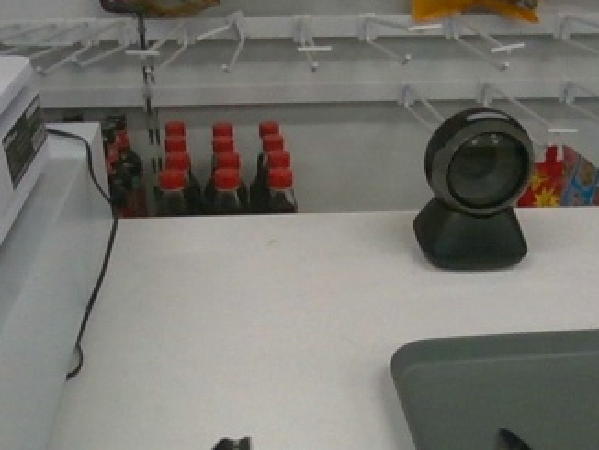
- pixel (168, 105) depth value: 114 cm.
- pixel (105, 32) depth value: 108 cm.
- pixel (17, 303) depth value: 40 cm.
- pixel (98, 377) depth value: 51 cm.
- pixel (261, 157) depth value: 105 cm.
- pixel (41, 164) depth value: 52 cm.
